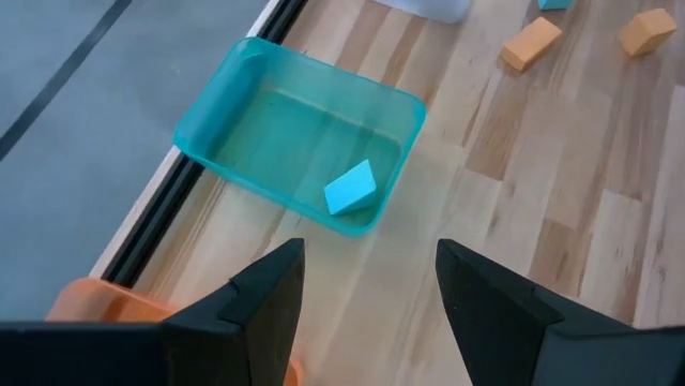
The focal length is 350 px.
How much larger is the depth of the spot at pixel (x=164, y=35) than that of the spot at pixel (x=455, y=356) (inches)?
46.9 inches.

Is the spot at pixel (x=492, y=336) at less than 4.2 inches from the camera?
Yes.

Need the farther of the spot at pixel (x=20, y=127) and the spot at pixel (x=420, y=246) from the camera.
The spot at pixel (x=20, y=127).

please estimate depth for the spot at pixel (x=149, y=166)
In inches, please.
50.0 inches.

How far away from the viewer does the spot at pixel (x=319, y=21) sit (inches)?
15.7 inches.

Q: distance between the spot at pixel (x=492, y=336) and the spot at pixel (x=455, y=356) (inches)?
9.3 inches.

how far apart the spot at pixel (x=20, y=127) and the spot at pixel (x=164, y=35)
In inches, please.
26.1 inches.

